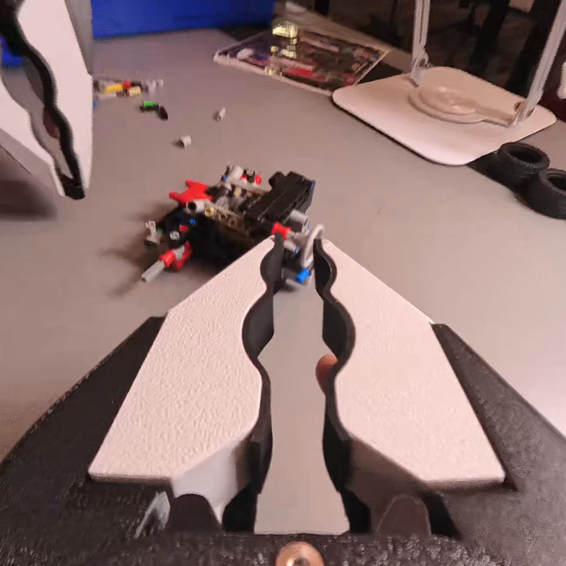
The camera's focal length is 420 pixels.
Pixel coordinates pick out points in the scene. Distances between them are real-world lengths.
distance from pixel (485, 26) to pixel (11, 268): 82 inches
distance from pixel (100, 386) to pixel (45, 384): 5 inches
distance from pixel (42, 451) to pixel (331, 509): 5 inches
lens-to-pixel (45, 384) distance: 8 inches
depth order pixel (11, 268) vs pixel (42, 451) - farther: pixel (11, 268)
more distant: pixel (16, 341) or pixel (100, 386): pixel (16, 341)
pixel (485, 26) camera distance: 68 inches
